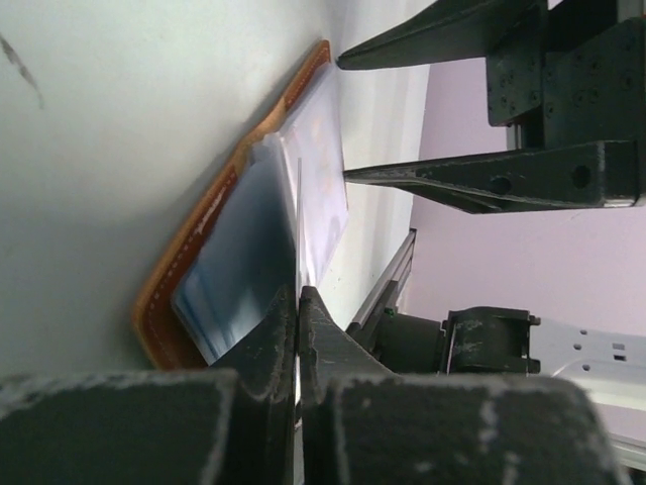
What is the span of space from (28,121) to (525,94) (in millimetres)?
199

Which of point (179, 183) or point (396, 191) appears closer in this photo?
point (179, 183)

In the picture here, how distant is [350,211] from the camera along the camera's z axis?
304 mm

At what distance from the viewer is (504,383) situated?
0.110 feet

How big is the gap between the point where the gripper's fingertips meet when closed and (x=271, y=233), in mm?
24

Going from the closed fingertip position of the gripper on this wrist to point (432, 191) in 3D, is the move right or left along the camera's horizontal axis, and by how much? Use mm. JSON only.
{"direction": "right", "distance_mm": 65}

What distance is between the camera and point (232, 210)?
13.2 cm

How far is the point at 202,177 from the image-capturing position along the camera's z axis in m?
0.127

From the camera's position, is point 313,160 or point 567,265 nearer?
point 313,160

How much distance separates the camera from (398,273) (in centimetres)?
59.4

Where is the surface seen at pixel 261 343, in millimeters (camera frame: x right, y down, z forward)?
(-13, 22, 93)

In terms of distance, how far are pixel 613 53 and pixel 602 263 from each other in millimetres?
611

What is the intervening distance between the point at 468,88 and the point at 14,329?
2.240 ft

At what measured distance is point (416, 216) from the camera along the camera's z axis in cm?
73.4

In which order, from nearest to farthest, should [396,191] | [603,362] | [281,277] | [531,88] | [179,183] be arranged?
[179,183] < [281,277] < [531,88] < [603,362] < [396,191]

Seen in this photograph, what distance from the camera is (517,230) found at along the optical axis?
68.7cm

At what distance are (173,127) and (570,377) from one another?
0.381 meters

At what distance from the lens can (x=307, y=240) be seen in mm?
189

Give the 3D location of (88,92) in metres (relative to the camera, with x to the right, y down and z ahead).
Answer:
(-0.047, -0.030, 0.085)

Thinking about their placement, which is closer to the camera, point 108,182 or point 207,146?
point 108,182

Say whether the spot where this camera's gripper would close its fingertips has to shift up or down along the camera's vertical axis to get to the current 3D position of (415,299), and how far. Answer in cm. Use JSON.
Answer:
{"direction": "down", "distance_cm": 8.2}

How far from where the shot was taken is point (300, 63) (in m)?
0.183

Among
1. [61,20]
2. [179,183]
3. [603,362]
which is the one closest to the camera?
[61,20]

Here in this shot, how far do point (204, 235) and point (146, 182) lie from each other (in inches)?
1.02

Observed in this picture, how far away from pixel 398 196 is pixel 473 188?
322 mm

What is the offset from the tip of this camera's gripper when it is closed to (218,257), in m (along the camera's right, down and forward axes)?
(-0.022, -0.014, -0.022)

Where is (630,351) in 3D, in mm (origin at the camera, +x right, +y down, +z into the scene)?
(256, 90, 370)
